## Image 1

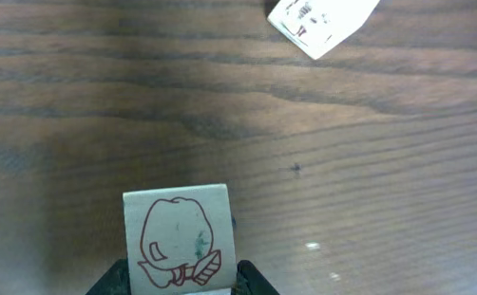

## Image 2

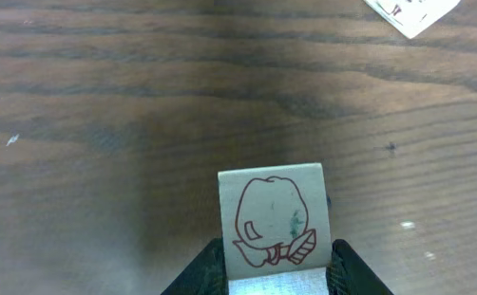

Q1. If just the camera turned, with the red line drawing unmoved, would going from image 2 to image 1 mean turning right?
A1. yes

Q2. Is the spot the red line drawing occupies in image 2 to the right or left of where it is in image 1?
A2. right

